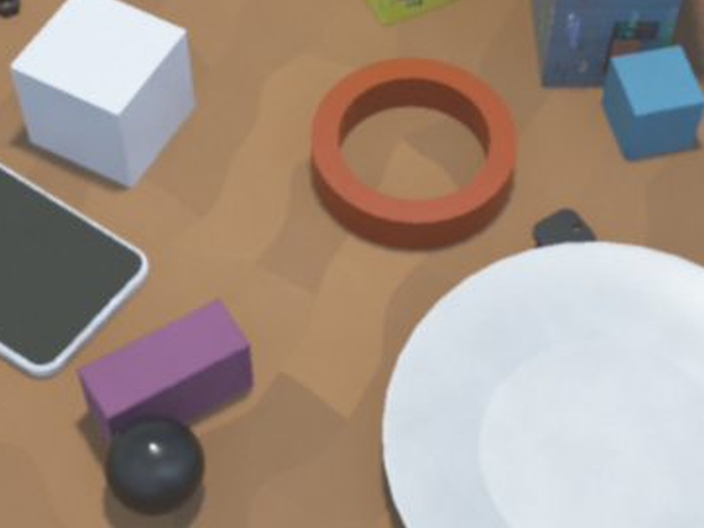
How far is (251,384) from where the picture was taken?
2.361 ft

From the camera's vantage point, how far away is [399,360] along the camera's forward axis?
0.705 m

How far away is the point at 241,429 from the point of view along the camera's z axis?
0.710 meters

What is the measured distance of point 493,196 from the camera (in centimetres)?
75.4

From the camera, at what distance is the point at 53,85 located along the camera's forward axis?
74.1 cm

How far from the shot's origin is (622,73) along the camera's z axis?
77.6cm

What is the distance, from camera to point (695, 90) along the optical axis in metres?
0.770

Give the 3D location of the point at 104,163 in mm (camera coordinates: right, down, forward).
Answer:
(-121, -49, 775)

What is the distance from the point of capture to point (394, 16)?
83.7 cm

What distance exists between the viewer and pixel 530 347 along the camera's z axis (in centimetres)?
72.8
